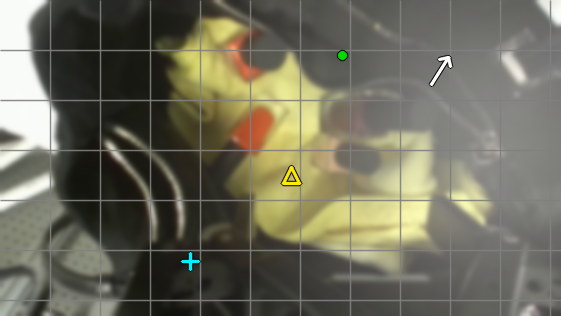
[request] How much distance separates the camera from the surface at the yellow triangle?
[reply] 0.249 metres.
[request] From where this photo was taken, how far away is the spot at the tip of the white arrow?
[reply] 0.168 metres.
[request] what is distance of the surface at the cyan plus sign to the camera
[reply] 0.109 metres.
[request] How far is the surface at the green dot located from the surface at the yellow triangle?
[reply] 0.104 metres.
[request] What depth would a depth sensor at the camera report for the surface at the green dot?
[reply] 0.176 metres.
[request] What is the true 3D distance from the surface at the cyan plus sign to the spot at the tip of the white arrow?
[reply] 0.158 metres.
